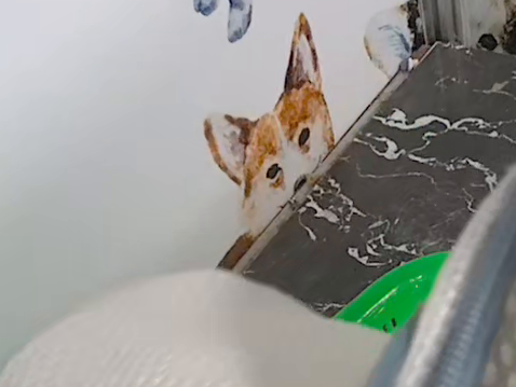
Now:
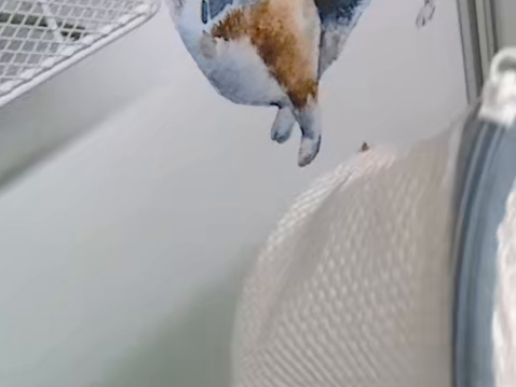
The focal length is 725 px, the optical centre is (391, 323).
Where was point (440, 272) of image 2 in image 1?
moved
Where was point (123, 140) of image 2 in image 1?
[19, 15]
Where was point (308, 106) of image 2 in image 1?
out of view
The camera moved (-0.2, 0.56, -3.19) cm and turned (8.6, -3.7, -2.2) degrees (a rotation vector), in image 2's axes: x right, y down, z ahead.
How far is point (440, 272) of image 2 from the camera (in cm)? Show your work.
Match in image 1: it moved, so can't triangulate
Depth by eye ≈ 13.0 cm
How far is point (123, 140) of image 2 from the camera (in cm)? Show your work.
Match in image 1: (19, 15)
Lens distortion: small, but non-square pixels can throw off triangulation
Depth by eye ≈ 47.8 cm
